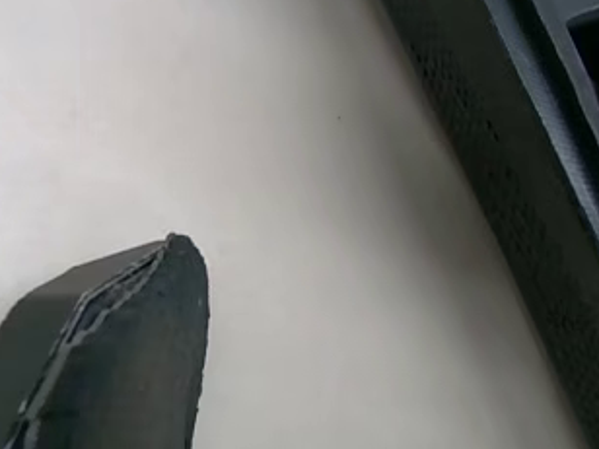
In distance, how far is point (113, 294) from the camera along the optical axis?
77 millimetres

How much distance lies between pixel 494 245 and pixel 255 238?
0.036 metres

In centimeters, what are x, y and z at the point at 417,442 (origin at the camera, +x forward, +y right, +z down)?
(10.5, 1.6, 3.0)

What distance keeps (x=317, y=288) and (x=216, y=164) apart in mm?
22

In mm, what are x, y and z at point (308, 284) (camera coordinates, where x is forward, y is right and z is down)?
(106, 1, 8)

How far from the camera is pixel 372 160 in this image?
0.367 ft

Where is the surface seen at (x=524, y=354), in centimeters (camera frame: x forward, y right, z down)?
(11.1, 3.3, 1.9)

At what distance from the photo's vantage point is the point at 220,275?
104 millimetres

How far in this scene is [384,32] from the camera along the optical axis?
0.117 m

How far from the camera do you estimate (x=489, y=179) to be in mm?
103

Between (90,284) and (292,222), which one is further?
(292,222)

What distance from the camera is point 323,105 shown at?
4.43 inches

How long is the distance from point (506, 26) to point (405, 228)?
35 millimetres

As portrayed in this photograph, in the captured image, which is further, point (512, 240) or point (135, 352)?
point (512, 240)

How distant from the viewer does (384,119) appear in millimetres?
114

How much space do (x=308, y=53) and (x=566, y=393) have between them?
2.46 inches

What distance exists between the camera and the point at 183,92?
0.359 ft

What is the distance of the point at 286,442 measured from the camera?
0.331ft

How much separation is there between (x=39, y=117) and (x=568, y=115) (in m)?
0.067

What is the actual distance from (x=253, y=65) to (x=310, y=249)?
0.028 m

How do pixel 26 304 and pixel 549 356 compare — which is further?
pixel 549 356
